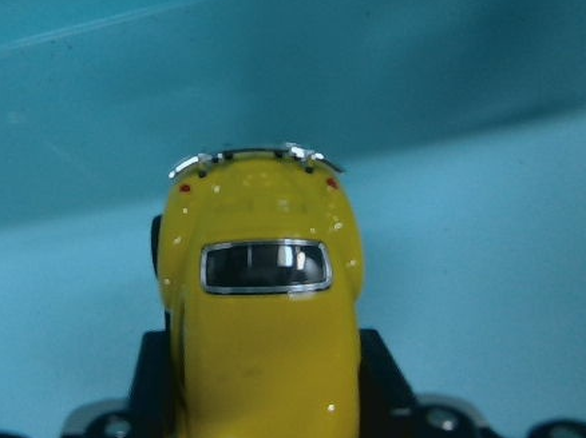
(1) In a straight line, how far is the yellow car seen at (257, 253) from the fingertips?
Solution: around 0.044 metres
